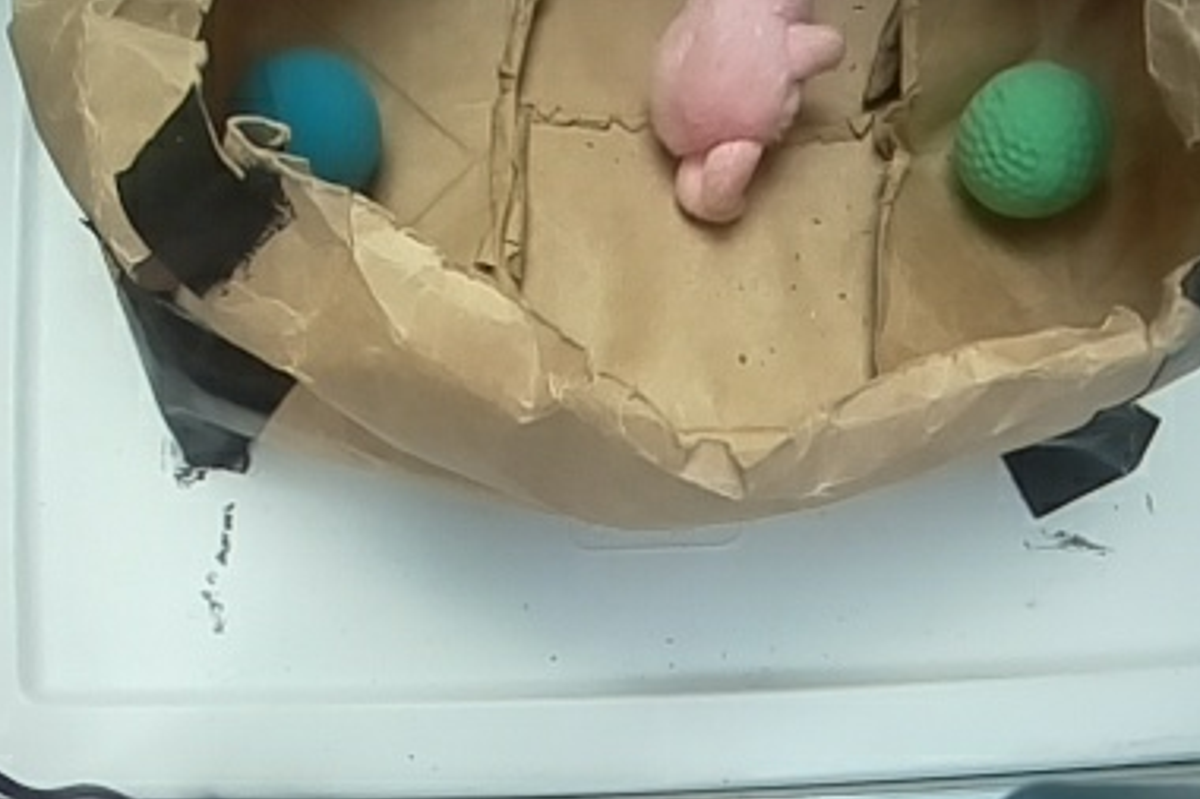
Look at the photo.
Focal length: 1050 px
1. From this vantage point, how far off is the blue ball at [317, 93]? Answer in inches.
10.9 in
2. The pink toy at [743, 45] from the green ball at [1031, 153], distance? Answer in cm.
8.0 cm
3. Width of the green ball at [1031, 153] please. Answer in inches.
1.5 in
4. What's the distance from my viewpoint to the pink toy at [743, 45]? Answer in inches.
10.5 in
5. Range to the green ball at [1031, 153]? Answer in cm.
26.5 cm
